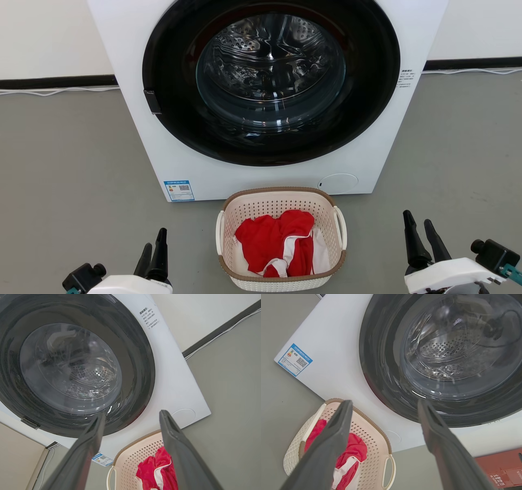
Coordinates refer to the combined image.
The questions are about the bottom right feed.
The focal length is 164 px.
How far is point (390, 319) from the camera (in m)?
0.362
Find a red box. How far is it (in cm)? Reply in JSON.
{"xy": [509, 469], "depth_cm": 123.0}
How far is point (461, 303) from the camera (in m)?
0.349
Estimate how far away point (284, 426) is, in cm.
45.5
